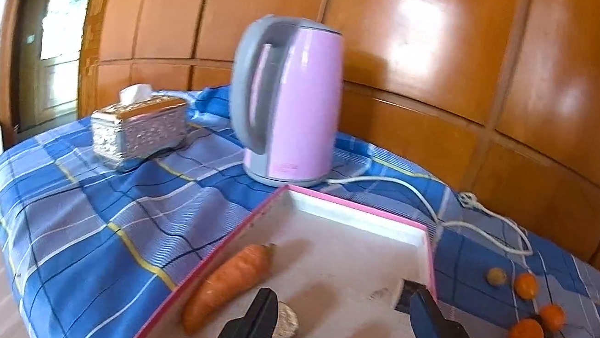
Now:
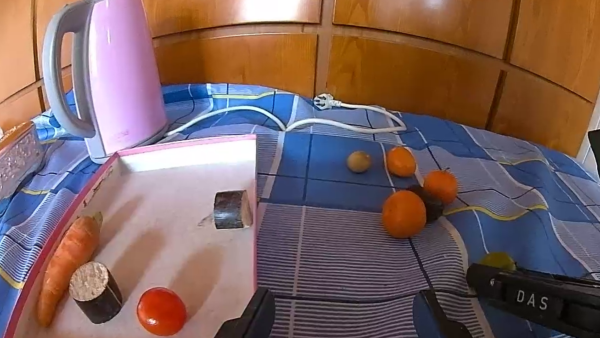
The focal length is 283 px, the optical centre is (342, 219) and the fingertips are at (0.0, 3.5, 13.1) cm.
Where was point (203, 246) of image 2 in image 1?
[375, 319]
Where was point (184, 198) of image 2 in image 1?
[355, 262]
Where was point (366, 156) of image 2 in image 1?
[503, 274]
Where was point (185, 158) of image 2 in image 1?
[356, 220]
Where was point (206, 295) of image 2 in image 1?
out of view
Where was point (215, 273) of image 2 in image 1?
out of view
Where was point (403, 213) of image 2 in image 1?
out of view
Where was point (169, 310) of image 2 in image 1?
out of view
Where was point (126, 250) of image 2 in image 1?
[297, 294]
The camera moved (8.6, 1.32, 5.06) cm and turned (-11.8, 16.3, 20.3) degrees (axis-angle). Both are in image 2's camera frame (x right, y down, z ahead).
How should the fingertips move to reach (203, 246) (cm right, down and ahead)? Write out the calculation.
Match in image 1: (375, 319)
Lens distortion: too large to triangulate
Estimated depth ≈ 19.4 cm
Right of the camera ≈ -10.5 cm
Down from the camera ≈ 2.1 cm
From the fingertips = (right, down, depth) - fingertips = (-10.5, 2.1, 19.4) - (0.0, 3.5, 13.1) = (-10.5, -1.4, 6.3) cm
If I closed now, would that point be between the fingertips? no
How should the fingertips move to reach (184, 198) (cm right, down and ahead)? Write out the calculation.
Match in image 1: (355, 262)
Lens distortion: too large to triangulate
Estimated depth ≈ 23.8 cm
Right of the camera ≈ -15.0 cm
Down from the camera ≈ -2.0 cm
From the fingertips = (right, down, depth) - fingertips = (-15.0, -2.0, 23.8) - (0.0, 3.5, 13.1) = (-15.0, -5.5, 10.7) cm
If I closed now, would that point be between the fingertips? no
